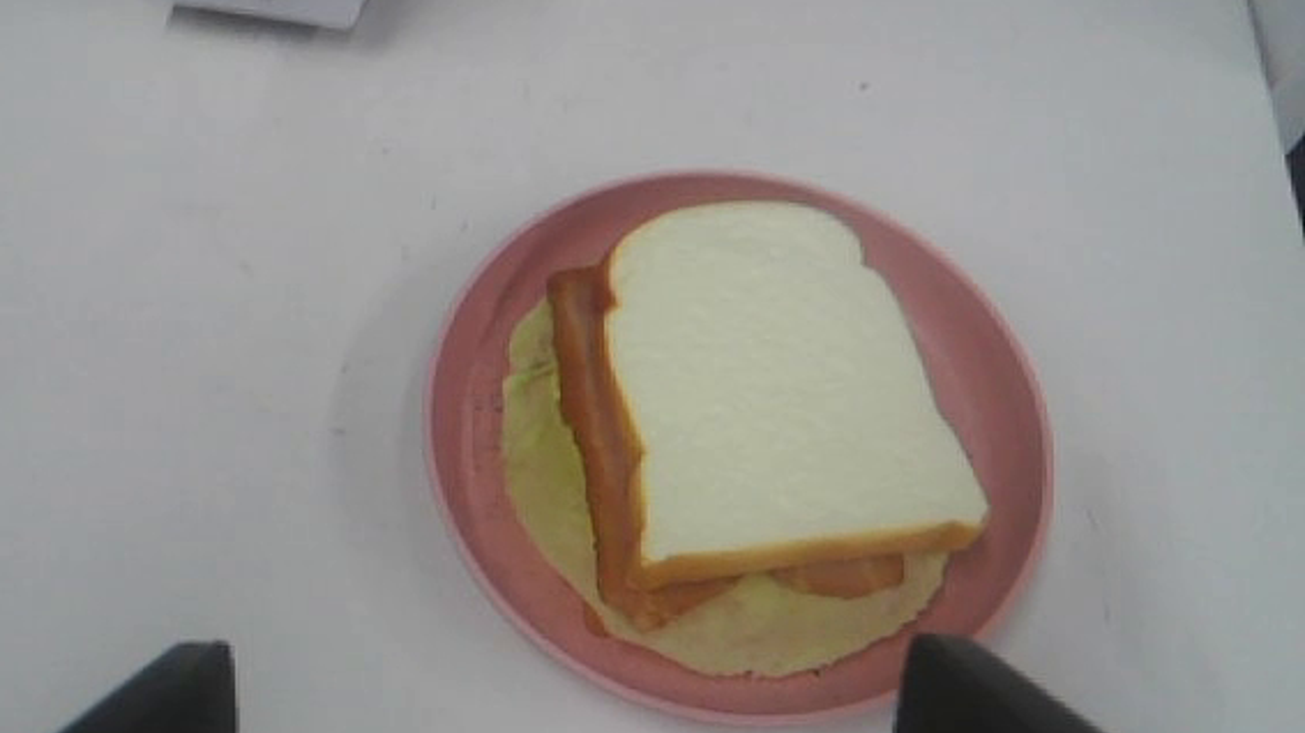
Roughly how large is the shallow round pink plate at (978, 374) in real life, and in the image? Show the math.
Real size ≈ 20.2 cm
Opposite edges: (430, 448), (1050, 448)
Size in the image = 1050 - 430 = 620 px
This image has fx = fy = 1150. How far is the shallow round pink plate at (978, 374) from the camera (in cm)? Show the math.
Depth = focal length * real size / size in the image = 1150 * 20.2 / 620 = 37.5 cm
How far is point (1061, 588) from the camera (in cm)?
38.8
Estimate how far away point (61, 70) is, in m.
0.484
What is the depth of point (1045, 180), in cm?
48.7
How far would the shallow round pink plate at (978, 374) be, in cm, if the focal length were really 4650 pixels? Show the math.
Depth = focal length * real size / size in the image = 4650 * 20.2 / 620 = 151.5 cm
